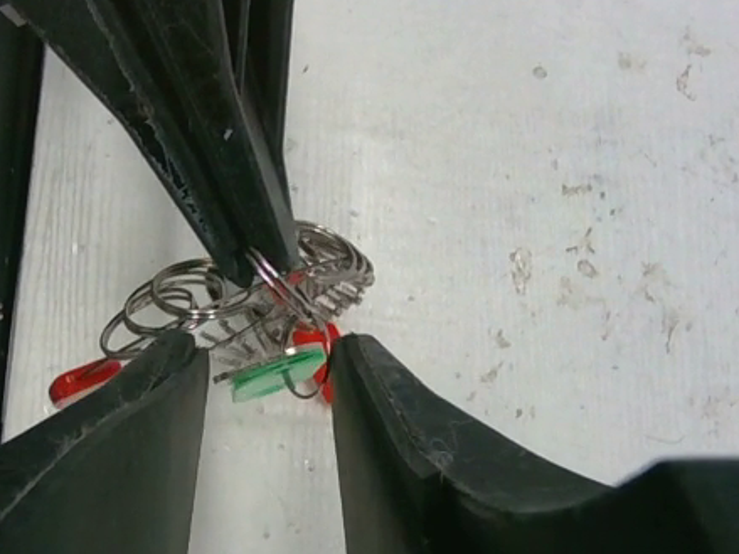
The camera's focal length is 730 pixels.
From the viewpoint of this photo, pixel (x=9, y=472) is 74 mm away.
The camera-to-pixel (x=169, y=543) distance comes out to 110 mm.
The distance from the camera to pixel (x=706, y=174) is 381 mm.
